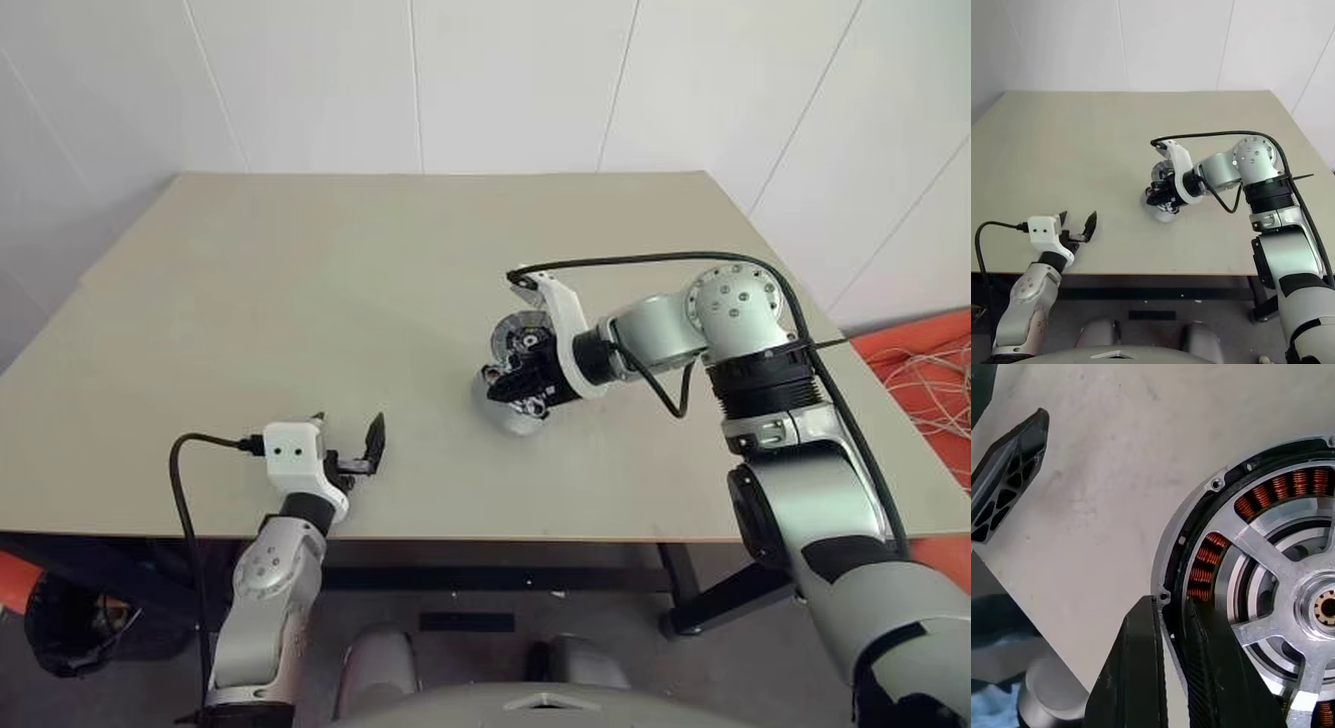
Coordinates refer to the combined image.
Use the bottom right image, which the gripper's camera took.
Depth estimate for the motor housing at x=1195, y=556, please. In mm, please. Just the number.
98
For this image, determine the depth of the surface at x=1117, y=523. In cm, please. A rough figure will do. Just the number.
24
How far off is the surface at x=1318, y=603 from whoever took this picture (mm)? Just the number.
93
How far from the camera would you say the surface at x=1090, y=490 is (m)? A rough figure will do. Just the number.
0.25
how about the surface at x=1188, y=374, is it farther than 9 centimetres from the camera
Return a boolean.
True
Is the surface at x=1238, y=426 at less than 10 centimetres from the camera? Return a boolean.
False
